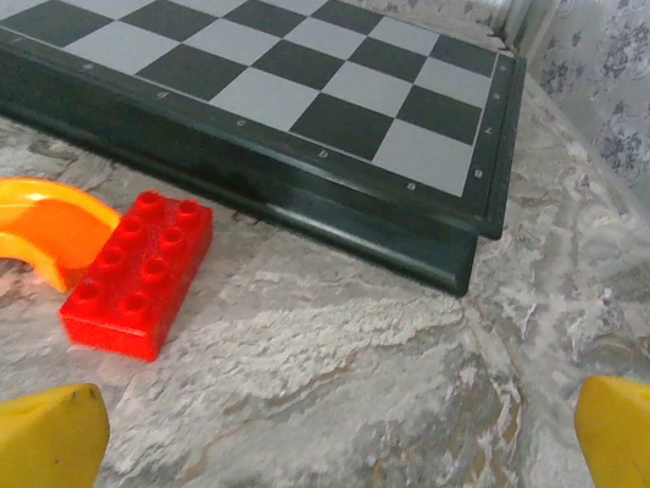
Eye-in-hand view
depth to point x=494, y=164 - 21.8 centimetres
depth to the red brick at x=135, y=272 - 17.2 centimetres
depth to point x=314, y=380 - 17.7 centimetres
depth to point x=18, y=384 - 16.0 centimetres
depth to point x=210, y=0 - 28.5 centimetres
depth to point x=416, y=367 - 18.7 centimetres
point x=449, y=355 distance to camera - 19.3 centimetres
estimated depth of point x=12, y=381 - 16.0 centimetres
